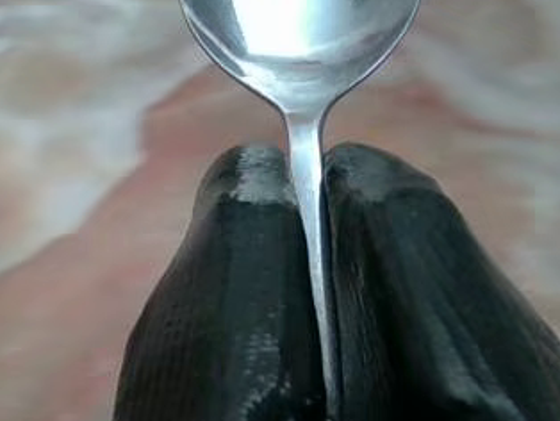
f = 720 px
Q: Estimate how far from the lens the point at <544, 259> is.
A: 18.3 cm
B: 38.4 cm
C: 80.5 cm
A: A
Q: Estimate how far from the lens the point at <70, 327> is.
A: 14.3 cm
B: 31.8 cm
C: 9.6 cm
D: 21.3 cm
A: A
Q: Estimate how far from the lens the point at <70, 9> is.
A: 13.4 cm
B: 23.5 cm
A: B
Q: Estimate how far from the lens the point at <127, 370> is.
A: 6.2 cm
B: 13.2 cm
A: A
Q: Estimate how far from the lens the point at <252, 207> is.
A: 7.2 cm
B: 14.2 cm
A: A
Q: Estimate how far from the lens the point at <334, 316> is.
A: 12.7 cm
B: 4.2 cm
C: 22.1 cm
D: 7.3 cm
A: D
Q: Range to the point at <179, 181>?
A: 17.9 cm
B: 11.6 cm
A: A
